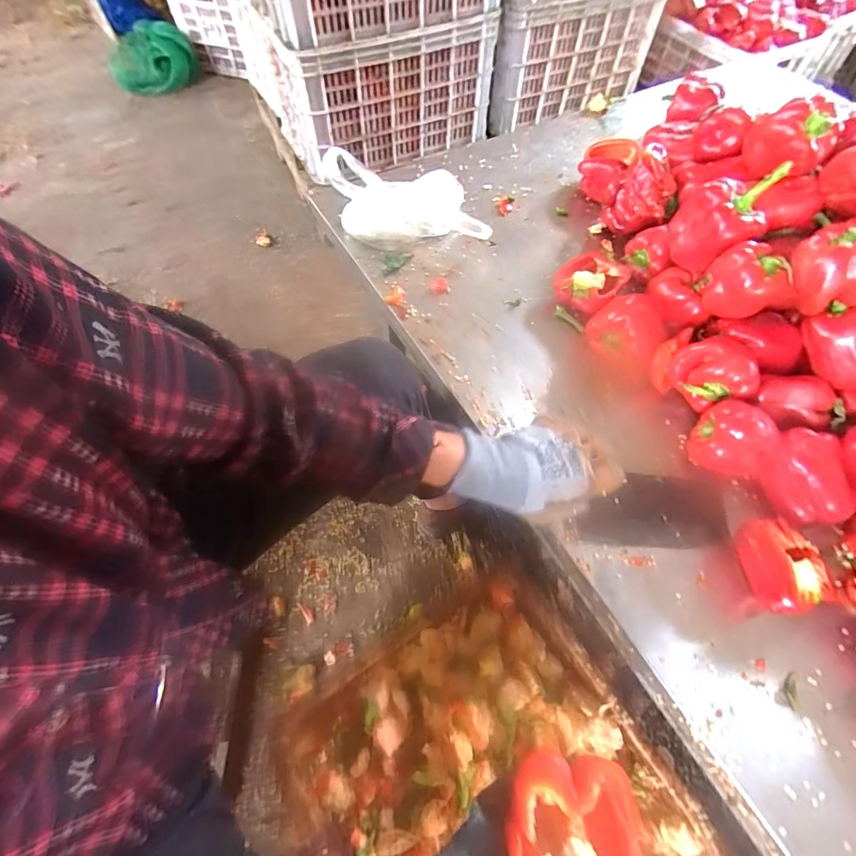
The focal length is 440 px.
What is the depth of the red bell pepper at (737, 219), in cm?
55.1
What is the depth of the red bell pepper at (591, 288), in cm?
64.0
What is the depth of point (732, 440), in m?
0.473
